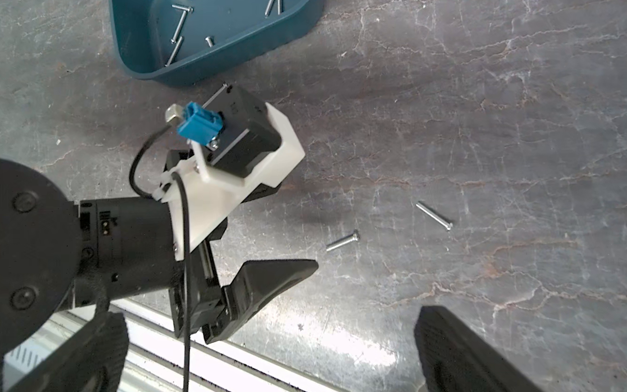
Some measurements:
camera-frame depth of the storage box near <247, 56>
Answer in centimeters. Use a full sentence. The storage box near <247, 56> has a depth from the camera of 33.1 centimeters.
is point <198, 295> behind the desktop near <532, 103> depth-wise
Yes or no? No.
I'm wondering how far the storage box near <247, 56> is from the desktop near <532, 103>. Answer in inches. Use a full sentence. As the crow flies, the desktop near <532, 103> to the storage box near <247, 56> is 10.9 inches.
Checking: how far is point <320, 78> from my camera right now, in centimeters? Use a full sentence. From where the picture was taken, point <320, 78> is about 33.3 centimeters away.
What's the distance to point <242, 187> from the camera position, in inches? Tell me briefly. The distance between the lens and point <242, 187> is 6.1 inches.
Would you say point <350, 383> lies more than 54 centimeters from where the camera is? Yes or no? No.
